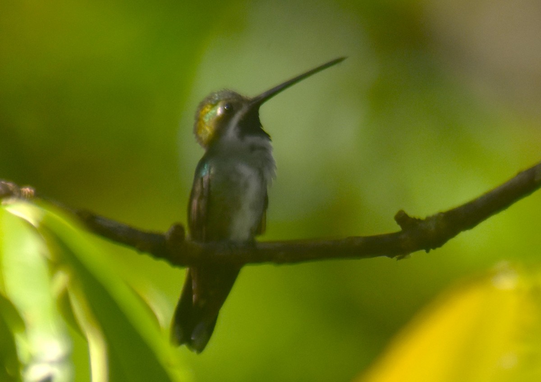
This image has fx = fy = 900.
How wide does the hummingbird near (225,200) measure? A rough figure will do. Approx. 1 inch
